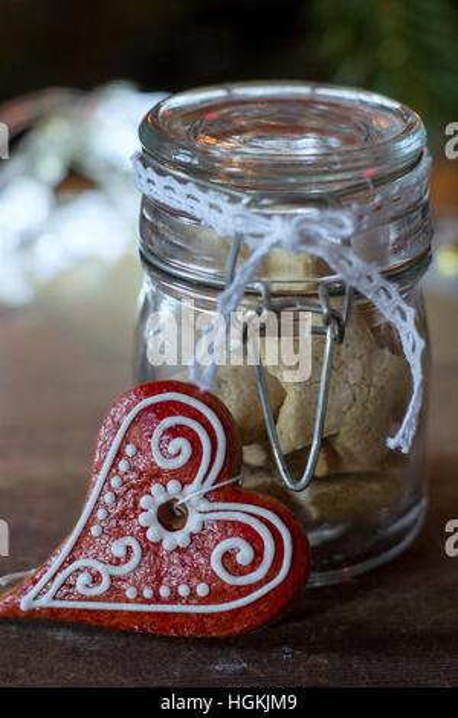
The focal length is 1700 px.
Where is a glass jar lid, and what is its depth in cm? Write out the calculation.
Location: (283, 138)
Edge pixels: (139, 132), (423, 141)
Apparent span = sqrt((423 - 139)^2 + (141 - 132)^2) = 284 px
Actual span ≈ 8.2 cm
Depth = focal length * actual span / apparent span = 1700 * 8.2 / 284 = 49.1 cm
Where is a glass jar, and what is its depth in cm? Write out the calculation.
Location: (370, 349)
Edge pixels: (251, 83), (361, 569)
Apparent span = sqrt((361 - 251)^2 + (569 - 83)^2) = 498 px
Actual span ≈ 14.1 cm
Depth = focal length * actual span / apparent span = 1700 * 14.1 / 498 = 48.1 cm
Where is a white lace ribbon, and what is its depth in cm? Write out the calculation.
Location: (310, 242)
Edge pixels: (133, 156), (423, 342)
Apparent span = sqrt((423 - 133)^2 + (342 - 156)^2) = 345 px
Actual span ≈ 9.2 cm
Depth = focal length * actual span / apparent span = 1700 * 9.2 / 345 = 45.3 cm
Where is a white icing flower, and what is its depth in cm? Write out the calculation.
Location: (158, 524)
Edge pixels: (158, 485), (180, 547)
Apparent span = sqrt((180 - 158)^2 + (547 - 485)^2) = 66 px
Actual span ≈ 1.8 cm
Depth = focal length * actual span / apparent span = 1700 * 1.8 / 66 = 46.4 cm
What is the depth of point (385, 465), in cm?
49.3
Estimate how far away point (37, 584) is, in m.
0.470
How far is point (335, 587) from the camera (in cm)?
50.2
